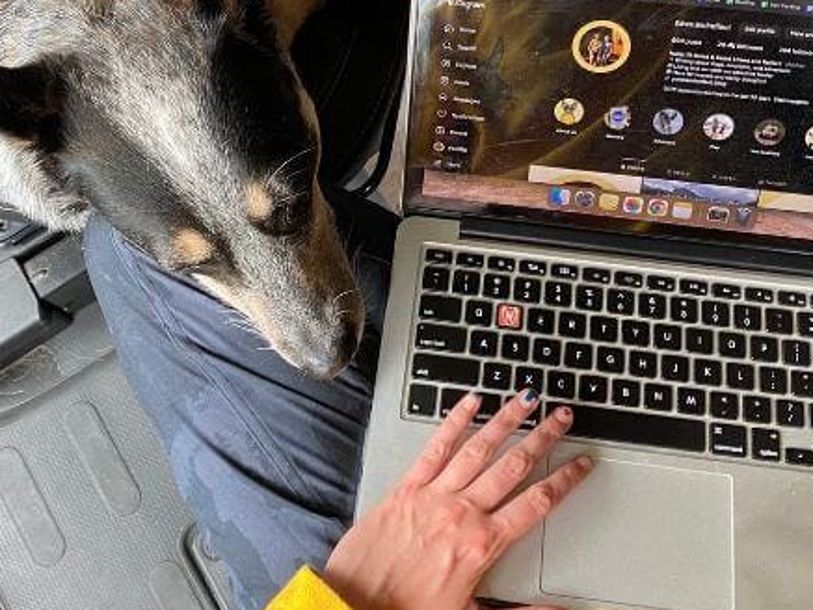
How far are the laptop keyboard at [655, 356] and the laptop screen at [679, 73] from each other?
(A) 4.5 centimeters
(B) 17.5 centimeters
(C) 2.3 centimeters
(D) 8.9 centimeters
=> B
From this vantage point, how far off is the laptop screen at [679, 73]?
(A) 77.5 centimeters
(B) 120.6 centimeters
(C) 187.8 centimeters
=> A
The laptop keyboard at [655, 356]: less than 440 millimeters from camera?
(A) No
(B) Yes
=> A
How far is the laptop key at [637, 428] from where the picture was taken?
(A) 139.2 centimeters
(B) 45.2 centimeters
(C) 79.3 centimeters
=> C
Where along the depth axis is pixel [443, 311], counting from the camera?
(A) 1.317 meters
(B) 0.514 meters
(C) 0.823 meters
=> C
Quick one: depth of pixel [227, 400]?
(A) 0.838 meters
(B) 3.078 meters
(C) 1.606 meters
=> A
